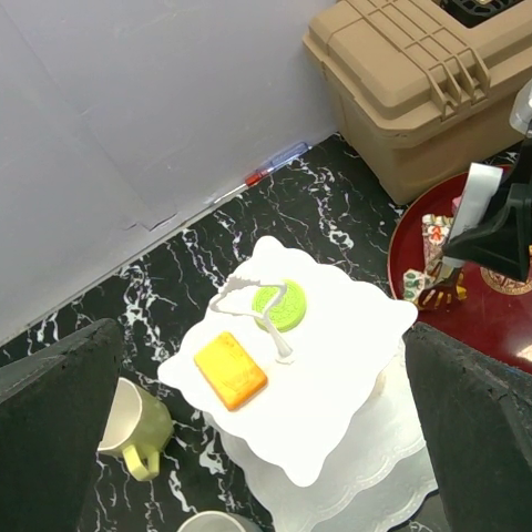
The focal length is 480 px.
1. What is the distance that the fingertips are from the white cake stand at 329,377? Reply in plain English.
The white cake stand at 329,377 sits 0.204 metres from the gripper's fingertips.
